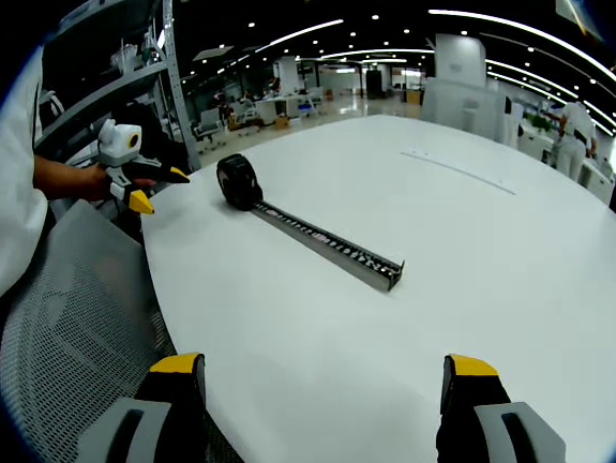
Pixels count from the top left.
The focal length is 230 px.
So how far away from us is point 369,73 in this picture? Its depth is about 486.0 cm.
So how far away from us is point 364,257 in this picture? Its depth is about 22.2 cm.
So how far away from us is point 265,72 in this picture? Its depth is about 511.7 cm.
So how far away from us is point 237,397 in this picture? Its depth is about 13.3 cm.
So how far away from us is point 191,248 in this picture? Its depth is about 28.7 cm.
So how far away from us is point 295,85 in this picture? Its depth is about 515.4 cm.
